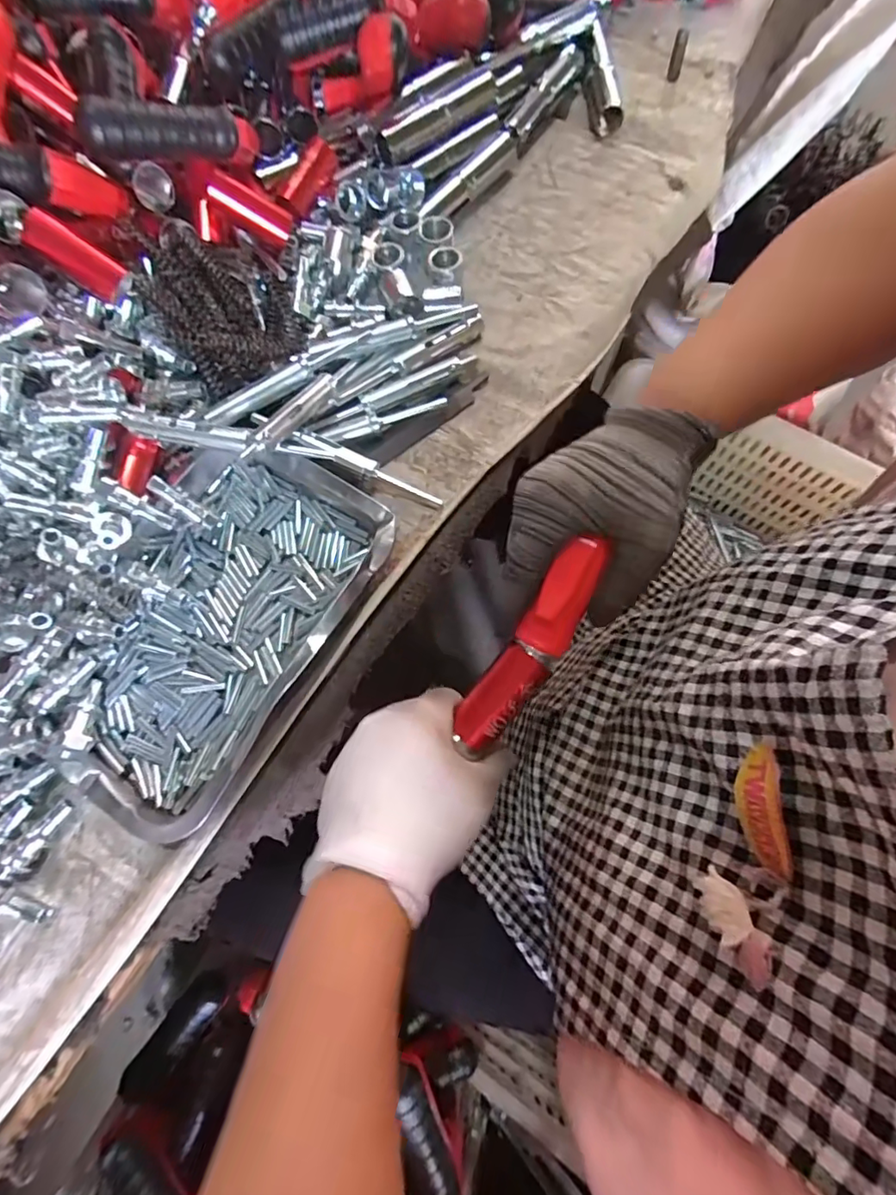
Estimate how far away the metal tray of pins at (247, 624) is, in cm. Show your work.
Opposite edges: (323, 467), (93, 803)
Actual size ≈ 28.1 cm
Size in the image = √((323 − 93)² + (803 − 467)²) = 407 px
Focal length ≈ 530 px
Depth = focal length × actual size ÷ size in the image = 530 × 28.1 ÷ 407 = 36.6 cm
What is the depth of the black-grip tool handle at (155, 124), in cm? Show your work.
Opposite edges: (75, 127), (257, 143)
Actual size ≈ 13.6 cm
Size in the image = √((257 − 75)² + (143 − 127)²) = 183 px
Depth = focal length × actual size ÷ size in the image = 530 × 13.6 ÷ 183 = 39.4 cm
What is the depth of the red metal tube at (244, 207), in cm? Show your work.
Opposite edges: (206, 186), (292, 231)
Actual size ≈ 7.8 cm
Size in the image = √((292 − 206)² + (231 − 186)²) = 97 px
Depth = focal length × actual size ÷ size in the image = 530 × 7.8 ÷ 97 = 42.6 cm
